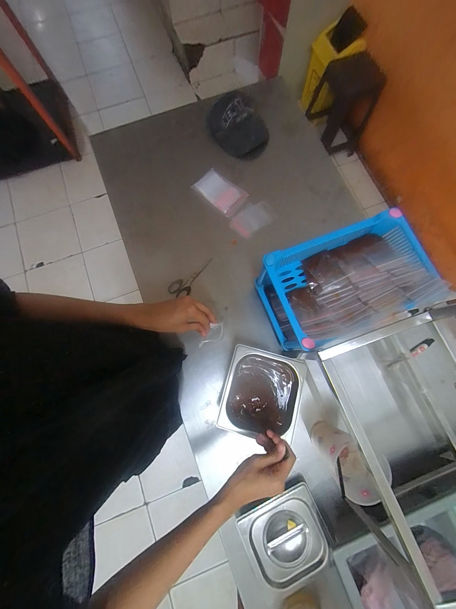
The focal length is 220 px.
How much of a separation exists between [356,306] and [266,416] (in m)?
0.29

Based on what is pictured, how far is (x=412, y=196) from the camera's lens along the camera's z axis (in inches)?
62.82

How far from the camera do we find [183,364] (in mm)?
571

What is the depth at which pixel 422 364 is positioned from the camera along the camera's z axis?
23.37 inches

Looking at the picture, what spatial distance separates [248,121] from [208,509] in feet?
3.01

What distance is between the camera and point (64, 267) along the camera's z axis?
1.53 metres

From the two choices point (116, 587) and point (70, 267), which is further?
point (70, 267)

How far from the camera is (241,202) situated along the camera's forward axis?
25.76 inches

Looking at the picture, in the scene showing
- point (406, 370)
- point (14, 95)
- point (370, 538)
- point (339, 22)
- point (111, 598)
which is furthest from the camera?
point (14, 95)

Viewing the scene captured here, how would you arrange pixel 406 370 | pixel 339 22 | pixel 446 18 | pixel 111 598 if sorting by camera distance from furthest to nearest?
1. pixel 339 22
2. pixel 446 18
3. pixel 406 370
4. pixel 111 598

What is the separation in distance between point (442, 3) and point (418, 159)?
2.399 feet

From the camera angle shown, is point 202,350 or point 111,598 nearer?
point 111,598

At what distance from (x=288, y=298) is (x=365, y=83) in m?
1.54

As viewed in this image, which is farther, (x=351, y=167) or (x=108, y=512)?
(x=351, y=167)

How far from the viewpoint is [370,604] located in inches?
16.65

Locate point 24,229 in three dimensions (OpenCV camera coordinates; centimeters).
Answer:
(-157.0, -58.0, 167.4)

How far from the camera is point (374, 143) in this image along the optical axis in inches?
60.21

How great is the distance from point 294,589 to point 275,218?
2.887 feet

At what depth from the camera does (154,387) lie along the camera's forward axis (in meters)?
0.47

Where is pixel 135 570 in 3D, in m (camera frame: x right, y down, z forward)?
(-0.127, 0.365, 0.298)

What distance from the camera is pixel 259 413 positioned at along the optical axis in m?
0.47

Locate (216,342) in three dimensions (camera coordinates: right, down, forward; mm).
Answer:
(-32, 102, 580)

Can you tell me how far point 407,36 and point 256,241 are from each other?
5.288ft
